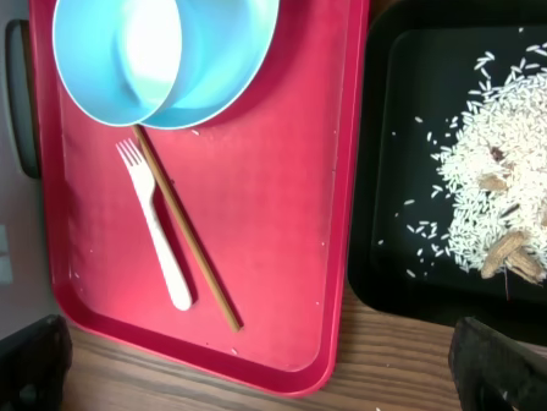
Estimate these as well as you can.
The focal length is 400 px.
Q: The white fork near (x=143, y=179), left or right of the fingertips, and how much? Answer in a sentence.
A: The left/right displacement of the white fork near (x=143, y=179) relative to the tool tip is 104 millimetres to the left.
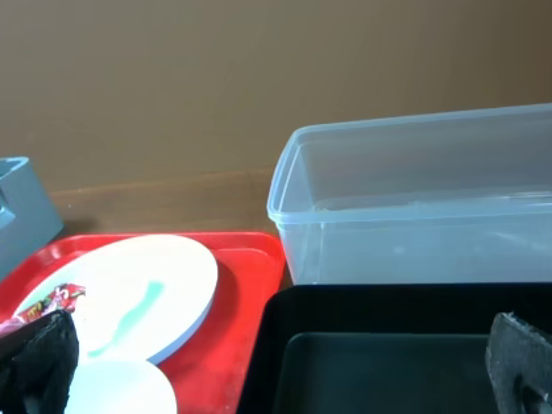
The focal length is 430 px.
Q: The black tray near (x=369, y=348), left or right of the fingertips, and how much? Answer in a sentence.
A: The left/right displacement of the black tray near (x=369, y=348) relative to the tool tip is 64 millimetres to the right.
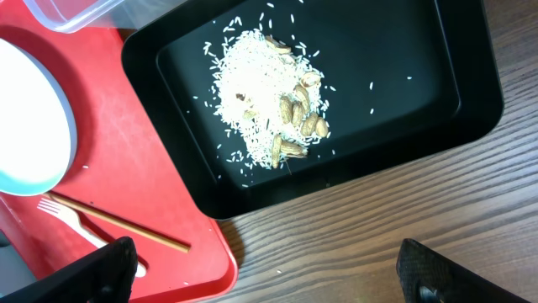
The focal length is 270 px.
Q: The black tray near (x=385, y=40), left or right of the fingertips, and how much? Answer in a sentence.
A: The left/right displacement of the black tray near (x=385, y=40) relative to the tool tip is 101 millimetres to the right.
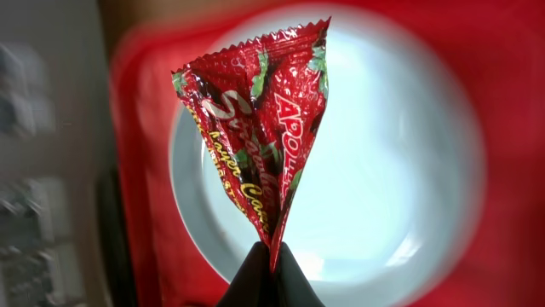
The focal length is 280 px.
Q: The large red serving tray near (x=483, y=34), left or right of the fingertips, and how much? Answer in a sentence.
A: The left/right displacement of the large red serving tray near (x=483, y=34) relative to the tool tip is 95 millimetres to the right.
